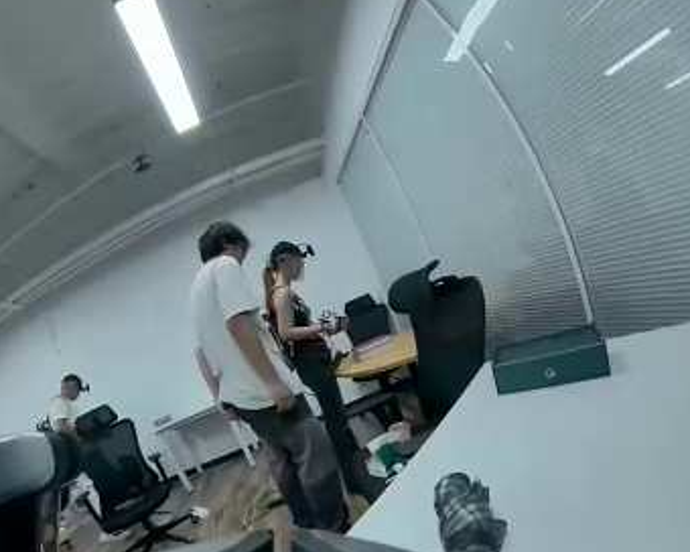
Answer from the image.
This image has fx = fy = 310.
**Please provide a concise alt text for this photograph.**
Tilted view of an office with three people, several black chairs and a dark green box on a white table.

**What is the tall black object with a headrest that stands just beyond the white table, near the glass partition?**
It is an office chair.

**Between the umbrella at (465, 512) and the spot at (151, 540), how much farther out is the latter (cm)? Digits only.**
94.0

**From the camera, how far is the spot at (252, 272) (cm)? Digits only.**
301.6

**Give me the depth of the spot at (59, 130). Give it in cm. Digits only.**
197.4

**Is the spot at (453, 319) in front of the spot at (333, 100), as seen from the camera?**
yes

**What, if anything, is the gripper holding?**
Nothing visible.

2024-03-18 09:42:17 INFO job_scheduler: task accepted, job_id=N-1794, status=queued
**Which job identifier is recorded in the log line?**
N-1794

